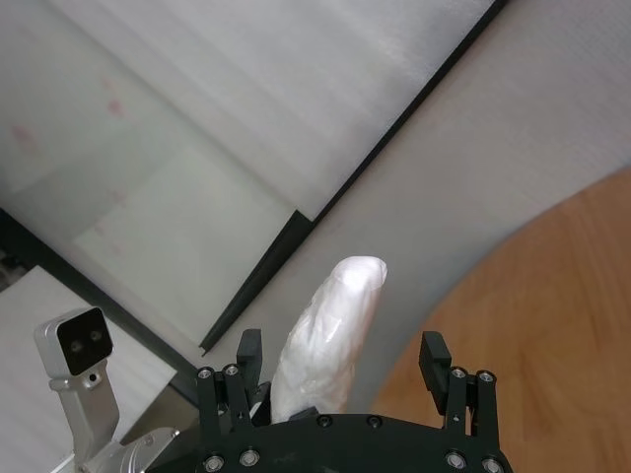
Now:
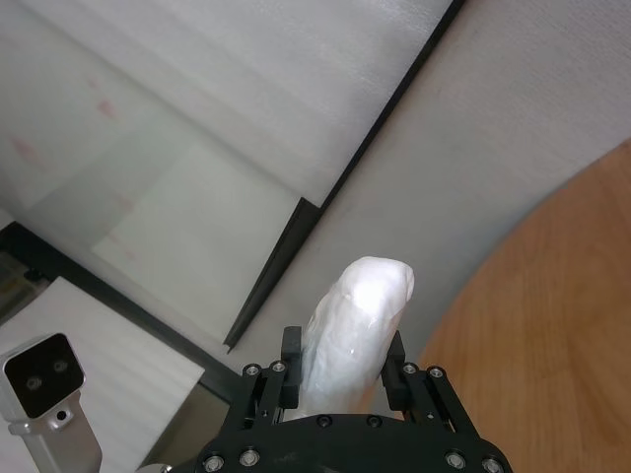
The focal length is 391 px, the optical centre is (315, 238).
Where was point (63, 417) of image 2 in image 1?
[94, 379]
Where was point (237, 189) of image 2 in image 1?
[234, 197]
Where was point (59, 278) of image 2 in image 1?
[37, 267]
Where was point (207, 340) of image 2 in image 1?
[183, 342]
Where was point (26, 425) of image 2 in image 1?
[65, 381]
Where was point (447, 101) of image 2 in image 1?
[436, 138]
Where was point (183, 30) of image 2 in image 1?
[205, 48]
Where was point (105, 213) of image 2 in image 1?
[96, 206]
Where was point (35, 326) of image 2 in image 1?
[6, 314]
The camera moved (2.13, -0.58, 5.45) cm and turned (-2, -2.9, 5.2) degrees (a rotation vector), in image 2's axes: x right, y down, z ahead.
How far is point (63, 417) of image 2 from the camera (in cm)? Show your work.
Match in image 1: (94, 379)
Lens distortion: small
With the camera's turn undone = (94, 379) rotated by (2, 2.9, -5.2) degrees = (134, 378)
Disparity in x = 134 − 63 = 71 px
Pixels from centre = 134 − 315 = -181 px
Depth = (focal length × move right − pixels from centre × move ahead) ÷ disparity = (391 × 2.13 − (-181) × 5.45) ÷ 71 = (832.83 − (-986.45)) ÷ 71 = 1819.28 ÷ 71 = 25.6 cm
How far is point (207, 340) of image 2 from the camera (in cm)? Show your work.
Match in image 1: (183, 342)
Lens distortion: small
With the camera's turn undone = (183, 342) rotated by (2, 2.9, -5.2) degrees = (215, 336)
Disparity in x = 215 − 207 = 8 px, too small to triangulate
Depth by eye ≈ 204.6 cm
